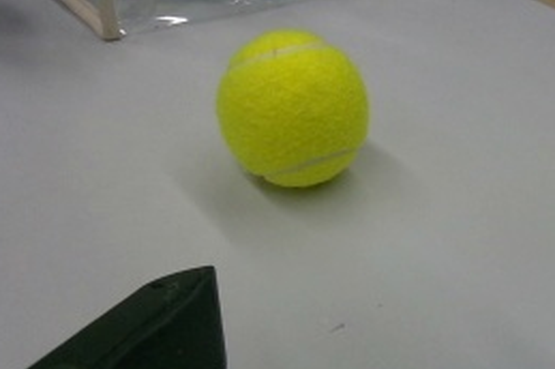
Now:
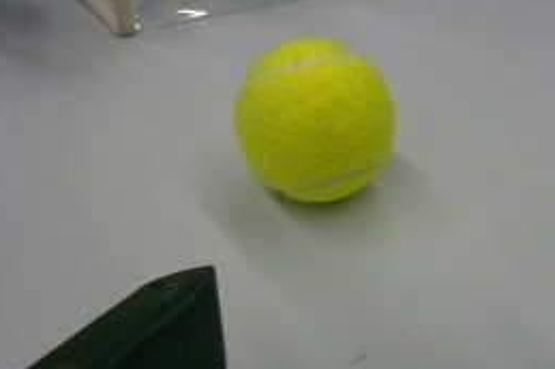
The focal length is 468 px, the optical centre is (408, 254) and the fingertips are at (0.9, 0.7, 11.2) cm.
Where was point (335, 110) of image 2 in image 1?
[311, 95]
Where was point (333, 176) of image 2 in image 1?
[311, 159]
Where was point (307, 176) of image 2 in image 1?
[286, 159]
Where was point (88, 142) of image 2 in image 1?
[78, 138]
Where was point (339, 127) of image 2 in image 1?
[315, 111]
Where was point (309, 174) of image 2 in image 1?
[288, 157]
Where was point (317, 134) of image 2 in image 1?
[295, 118]
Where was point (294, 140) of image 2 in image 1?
[273, 124]
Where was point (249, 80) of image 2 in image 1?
[230, 70]
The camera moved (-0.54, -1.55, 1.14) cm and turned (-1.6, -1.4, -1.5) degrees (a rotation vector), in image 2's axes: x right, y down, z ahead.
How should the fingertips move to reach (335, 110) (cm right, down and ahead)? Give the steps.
Same point in image 1: (311, 95)
Lens distortion: small
Corrected for the turn = (311, 95) rotated by (1.6, 1.4, 1.5) degrees = (326, 79)
Shift in y = 79 − 110 = -31 px
Pixels from centre = 79 − 254 = -175 px
Depth = (focal length × move down − pixels from centre × move ahead) ÷ shift = (468 × (-1.55) − (-175) × 1.14) ÷ (-31) = (-725.4 − (-199.5)) ÷ (-31) = -525.9 ÷ (-31) = 17.0 cm
Right of the camera = (x − centre x) × depth ÷ focal length = (335 − 408) × 17.0 ÷ 468 = -2.7 cm
Down from the camera = (y − centre y) × depth ÷ focal length = (110 − 254) × 17.0 ÷ 468 = -5.2 cm
From the fingertips = (right, down, depth) − fingertips = (-2.7, -5.2, 17.0) − (0.9, 0.7, 11.2) = (-3.6, -5.9, 5.8) cm
Between the fingers? no
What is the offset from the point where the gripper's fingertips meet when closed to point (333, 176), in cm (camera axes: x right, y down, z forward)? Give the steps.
Same point in image 1: (311, 159)
Lens distortion: small
Corrected for the turn = (311, 159) rotated by (1.6, 1.4, 1.5) degrees = (325, 143)
Shift in y = 143 − 176 = -33 px
Pixels from centre = 143 − 254 = -111 px
Depth = (focal length × move down − pixels from centre × move ahead) ÷ shift = (468 × (-1.55) − (-111) × 1.14) ÷ (-33) = (-725.4 − (-126.54)) ÷ (-33) = -598.86 ÷ (-33) = 18.1 cm
Right of the camera = (x − centre x) × depth ÷ focal length = (333 − 408) × 18.1 ÷ 468 = -2.9 cm
Down from the camera = (y − centre y) × depth ÷ focal length = (176 − 254) × 18.1 ÷ 468 = -3.0 cm
From the fingertips = (right, down, depth) − fingertips = (-2.9, -3.0, 18.1) − (0.9, 0.7, 11.2) = (-3.8, -3.7, 6.9) cm
Between the fingers? no
